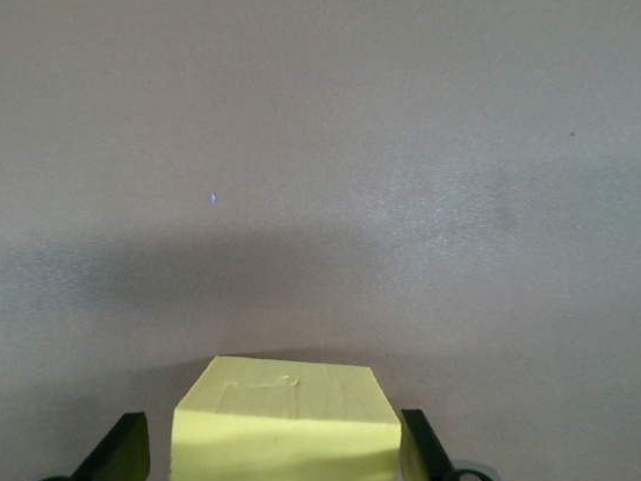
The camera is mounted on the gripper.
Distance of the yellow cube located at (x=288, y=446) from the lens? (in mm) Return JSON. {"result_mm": 116}
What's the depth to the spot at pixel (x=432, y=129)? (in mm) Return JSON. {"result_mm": 181}
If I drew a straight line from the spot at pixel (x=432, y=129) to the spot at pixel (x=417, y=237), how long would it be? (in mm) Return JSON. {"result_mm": 43}
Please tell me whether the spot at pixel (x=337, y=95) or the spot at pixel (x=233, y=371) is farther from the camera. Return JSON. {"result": "spot at pixel (x=337, y=95)"}
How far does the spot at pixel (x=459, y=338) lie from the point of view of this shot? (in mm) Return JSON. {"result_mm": 180}
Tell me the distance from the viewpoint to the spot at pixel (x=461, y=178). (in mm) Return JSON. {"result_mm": 181}
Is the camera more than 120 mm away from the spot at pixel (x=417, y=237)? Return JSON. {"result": true}
